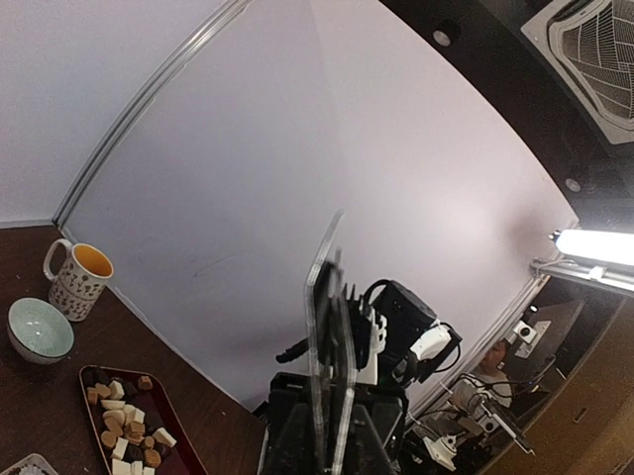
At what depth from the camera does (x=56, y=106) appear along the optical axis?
1.465ft

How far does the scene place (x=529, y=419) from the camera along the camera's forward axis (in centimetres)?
239.1

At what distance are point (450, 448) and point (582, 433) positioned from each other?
153.2cm

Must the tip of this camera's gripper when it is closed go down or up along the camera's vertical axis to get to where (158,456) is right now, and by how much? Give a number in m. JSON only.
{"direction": "down", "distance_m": 0.252}

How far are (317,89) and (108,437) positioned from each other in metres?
0.777

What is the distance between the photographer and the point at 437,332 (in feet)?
1.614

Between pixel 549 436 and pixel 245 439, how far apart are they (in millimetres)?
2667

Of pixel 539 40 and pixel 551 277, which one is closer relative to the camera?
pixel 551 277

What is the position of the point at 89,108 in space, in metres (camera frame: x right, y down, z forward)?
(-0.496, -0.293, 0.537)

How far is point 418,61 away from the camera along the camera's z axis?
714 millimetres

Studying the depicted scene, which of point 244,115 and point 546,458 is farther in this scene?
point 546,458

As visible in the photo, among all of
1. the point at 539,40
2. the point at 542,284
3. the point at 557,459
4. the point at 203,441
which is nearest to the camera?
the point at 203,441

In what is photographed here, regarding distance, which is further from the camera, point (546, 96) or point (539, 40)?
point (546, 96)

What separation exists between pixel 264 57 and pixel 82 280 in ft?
2.019

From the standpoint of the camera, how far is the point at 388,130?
725 millimetres

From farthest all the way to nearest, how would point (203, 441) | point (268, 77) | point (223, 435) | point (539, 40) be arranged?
point (539, 40)
point (268, 77)
point (223, 435)
point (203, 441)

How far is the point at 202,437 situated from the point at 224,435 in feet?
0.193

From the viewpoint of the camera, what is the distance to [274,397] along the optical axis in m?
0.207

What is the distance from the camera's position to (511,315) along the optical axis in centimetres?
75.5

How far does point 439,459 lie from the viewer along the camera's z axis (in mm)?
1147

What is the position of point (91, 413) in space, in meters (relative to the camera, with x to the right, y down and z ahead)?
(-0.340, 0.239, 0.361)

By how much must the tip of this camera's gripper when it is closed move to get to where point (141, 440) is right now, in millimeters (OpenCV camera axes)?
(-267, 224, 281)

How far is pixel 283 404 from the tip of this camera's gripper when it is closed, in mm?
121

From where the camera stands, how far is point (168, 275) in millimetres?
722

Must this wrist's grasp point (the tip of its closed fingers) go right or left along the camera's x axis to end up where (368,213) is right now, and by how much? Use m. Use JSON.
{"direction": "right", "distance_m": 0.092}

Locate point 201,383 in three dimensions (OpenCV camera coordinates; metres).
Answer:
(-0.270, 0.294, 0.650)

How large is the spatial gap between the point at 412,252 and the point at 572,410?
8.364 feet
